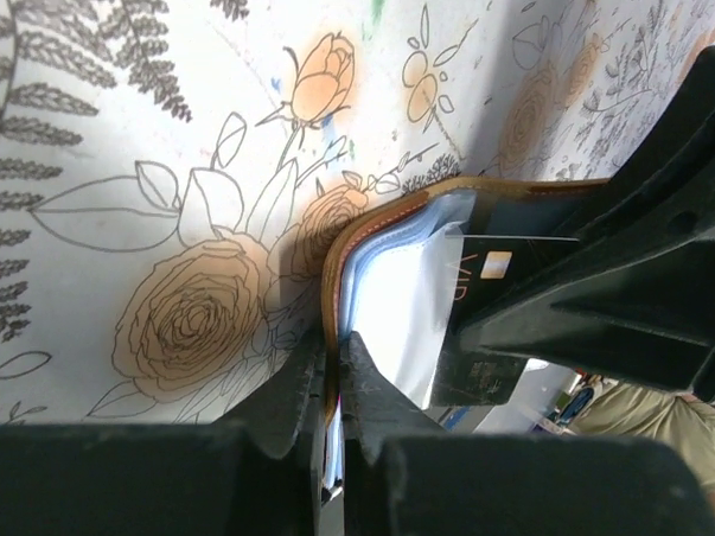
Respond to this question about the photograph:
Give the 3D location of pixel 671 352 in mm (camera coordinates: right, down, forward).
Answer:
(104, 28, 171)

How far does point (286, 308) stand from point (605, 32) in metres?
0.18

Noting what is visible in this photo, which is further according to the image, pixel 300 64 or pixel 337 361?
pixel 337 361

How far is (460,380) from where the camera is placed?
7.83 inches

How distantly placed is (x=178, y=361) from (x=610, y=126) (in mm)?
272

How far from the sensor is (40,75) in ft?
0.21

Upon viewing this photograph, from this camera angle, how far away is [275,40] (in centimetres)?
9.2

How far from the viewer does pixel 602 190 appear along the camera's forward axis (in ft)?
0.58

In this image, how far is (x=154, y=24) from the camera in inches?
2.90

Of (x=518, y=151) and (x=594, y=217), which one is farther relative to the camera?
(x=518, y=151)

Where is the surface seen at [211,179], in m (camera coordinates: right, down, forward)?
(-0.027, -0.017, 0.095)

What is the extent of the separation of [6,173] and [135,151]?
1.9cm

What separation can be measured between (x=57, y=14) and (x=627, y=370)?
7.32 inches

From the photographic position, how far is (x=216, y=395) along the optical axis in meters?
0.13

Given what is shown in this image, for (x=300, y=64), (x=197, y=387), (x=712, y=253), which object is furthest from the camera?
(x=712, y=253)

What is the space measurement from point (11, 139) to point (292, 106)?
2.01 inches

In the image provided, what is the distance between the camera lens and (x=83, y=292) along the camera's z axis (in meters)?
0.09

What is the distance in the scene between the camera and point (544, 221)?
18.7cm

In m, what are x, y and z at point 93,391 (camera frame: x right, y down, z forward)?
(-0.052, 0.024, 0.097)

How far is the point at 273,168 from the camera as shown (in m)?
0.11

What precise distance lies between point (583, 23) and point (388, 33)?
118 millimetres

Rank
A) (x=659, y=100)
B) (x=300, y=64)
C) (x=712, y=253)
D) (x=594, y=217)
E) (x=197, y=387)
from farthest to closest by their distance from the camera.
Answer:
(x=659, y=100) → (x=594, y=217) → (x=712, y=253) → (x=197, y=387) → (x=300, y=64)

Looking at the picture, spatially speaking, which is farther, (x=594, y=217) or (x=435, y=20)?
(x=594, y=217)
